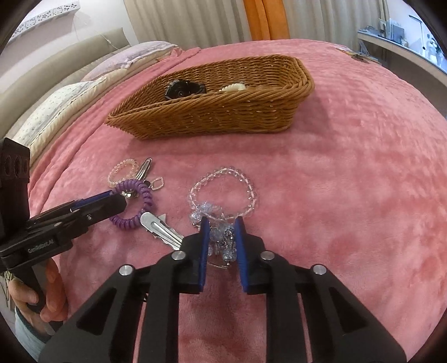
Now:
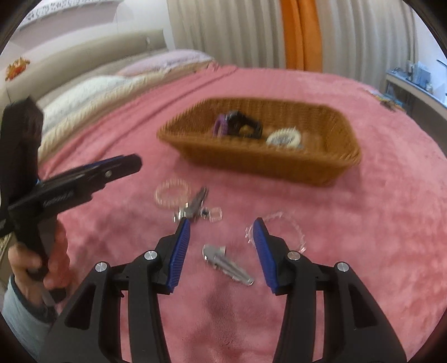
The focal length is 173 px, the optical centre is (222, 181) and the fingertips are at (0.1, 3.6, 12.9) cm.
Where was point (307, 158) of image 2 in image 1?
[245, 96]
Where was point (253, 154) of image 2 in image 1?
[189, 109]
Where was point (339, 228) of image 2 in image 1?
[303, 176]
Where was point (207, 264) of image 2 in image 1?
[148, 235]
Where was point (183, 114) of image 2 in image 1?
[131, 96]
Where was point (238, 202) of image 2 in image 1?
[182, 166]
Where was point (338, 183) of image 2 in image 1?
[297, 125]
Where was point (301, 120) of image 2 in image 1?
[253, 75]
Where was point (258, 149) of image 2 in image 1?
[192, 101]
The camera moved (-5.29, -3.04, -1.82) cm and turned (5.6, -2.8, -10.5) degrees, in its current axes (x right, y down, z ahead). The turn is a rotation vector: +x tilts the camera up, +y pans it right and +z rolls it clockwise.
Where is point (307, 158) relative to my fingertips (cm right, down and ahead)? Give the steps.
In image 1: (245, 96)
Lens distortion: too large to triangulate
Estimated depth ≈ 16.1 cm
Right of the camera ≈ 8.6 cm
Down from the camera ≈ -2.4 cm
Offset = (right, down, depth) - fingertips = (8.6, -2.4, 16.1) - (0.1, 3.6, 12.9) = (8.5, -6.0, 3.2) cm
Between the fingers? no
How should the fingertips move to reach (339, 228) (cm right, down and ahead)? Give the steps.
In image 1: (303, 176)
Lens distortion: too large to triangulate
Estimated depth ≈ 15.4 cm
Right of the camera ≈ 12.9 cm
Down from the camera ≈ 5.2 cm
Offset = (right, down, depth) - fingertips = (12.9, 5.2, 15.4) - (0.1, 3.6, 12.9) = (12.8, 1.6, 2.5) cm
Between the fingers? no
